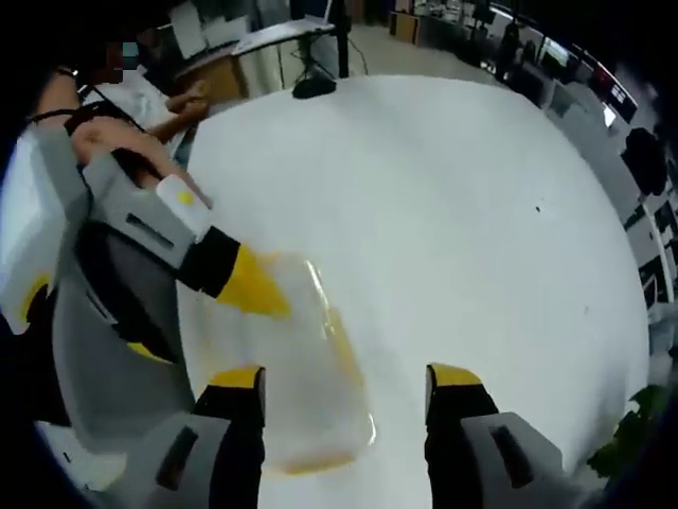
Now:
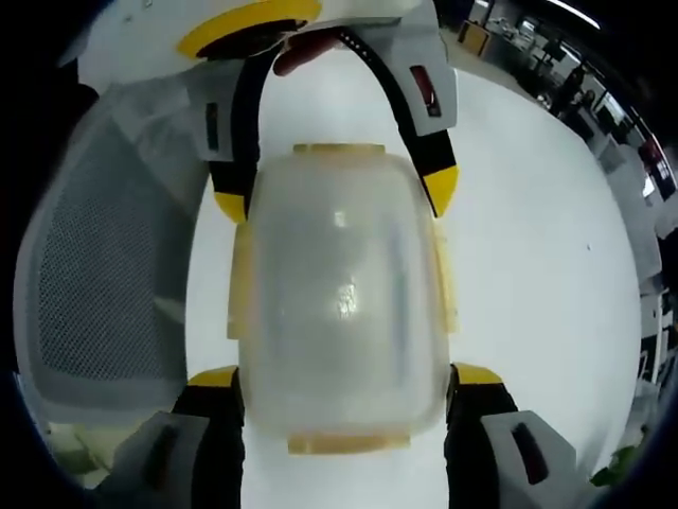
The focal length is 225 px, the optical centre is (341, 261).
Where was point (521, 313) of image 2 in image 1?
[455, 301]
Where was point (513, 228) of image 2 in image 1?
[432, 224]
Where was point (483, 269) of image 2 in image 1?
[401, 274]
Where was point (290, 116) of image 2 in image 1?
[224, 185]
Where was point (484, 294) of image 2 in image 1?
[406, 295]
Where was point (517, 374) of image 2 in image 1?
[465, 357]
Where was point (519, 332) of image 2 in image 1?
[456, 319]
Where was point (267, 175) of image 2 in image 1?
hidden
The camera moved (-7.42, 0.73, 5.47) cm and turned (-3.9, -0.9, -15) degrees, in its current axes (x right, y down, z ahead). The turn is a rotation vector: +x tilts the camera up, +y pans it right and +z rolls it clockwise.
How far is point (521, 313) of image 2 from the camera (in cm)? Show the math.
In image 1: (455, 301)
Lens distortion: too large to triangulate
Estimated depth ≈ 18.1 cm
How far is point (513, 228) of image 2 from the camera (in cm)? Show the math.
In image 1: (432, 224)
Lens distortion: too large to triangulate
Estimated depth ≈ 21.1 cm
